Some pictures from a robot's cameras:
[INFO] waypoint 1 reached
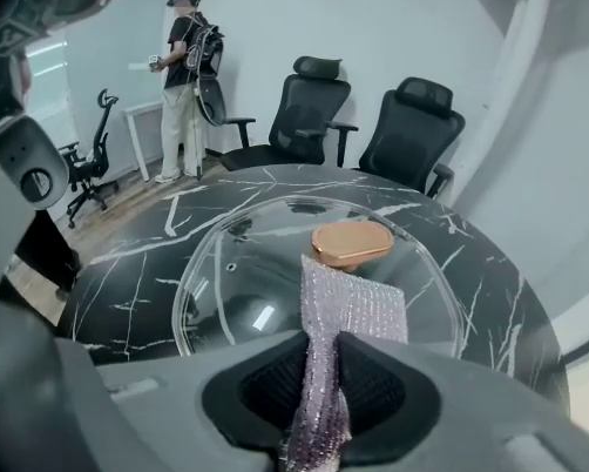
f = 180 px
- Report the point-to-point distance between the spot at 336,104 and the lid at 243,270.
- 124.8 centimetres
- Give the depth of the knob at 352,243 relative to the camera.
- 12.4 centimetres
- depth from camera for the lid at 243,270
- 18.5 centimetres
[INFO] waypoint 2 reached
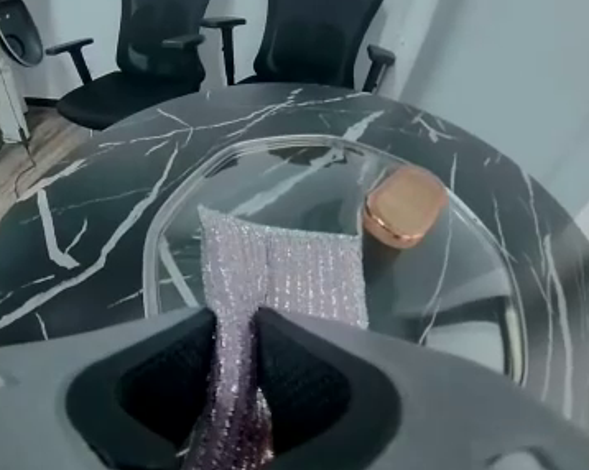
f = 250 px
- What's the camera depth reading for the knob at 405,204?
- 13.1 centimetres
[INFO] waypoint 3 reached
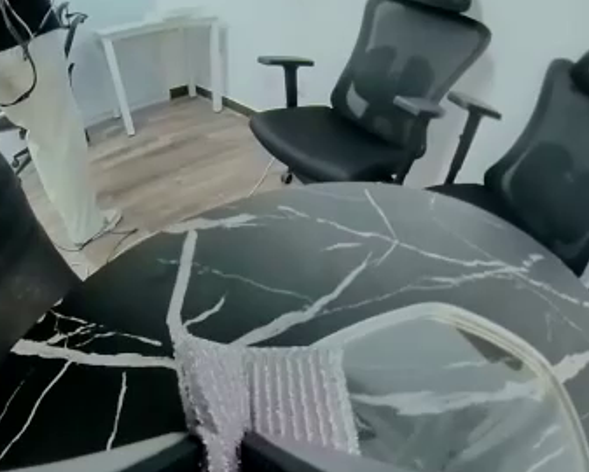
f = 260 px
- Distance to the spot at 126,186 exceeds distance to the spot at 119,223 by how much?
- 21.0 centimetres
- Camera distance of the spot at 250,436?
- 8.2 centimetres
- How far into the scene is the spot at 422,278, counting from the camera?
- 21.3 centimetres
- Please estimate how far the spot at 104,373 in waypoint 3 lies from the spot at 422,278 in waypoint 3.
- 24.1 centimetres
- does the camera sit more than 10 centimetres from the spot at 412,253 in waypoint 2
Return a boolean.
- True
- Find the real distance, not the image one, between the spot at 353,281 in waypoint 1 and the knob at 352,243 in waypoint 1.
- 2.8 centimetres
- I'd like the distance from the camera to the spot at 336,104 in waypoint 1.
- 98.7 centimetres
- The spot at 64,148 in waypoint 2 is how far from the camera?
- 103.7 centimetres
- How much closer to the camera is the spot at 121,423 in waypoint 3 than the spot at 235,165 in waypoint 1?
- 90.3 centimetres
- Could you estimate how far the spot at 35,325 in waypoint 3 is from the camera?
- 11.6 centimetres
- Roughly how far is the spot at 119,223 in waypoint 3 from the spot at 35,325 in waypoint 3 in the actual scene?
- 122.9 centimetres
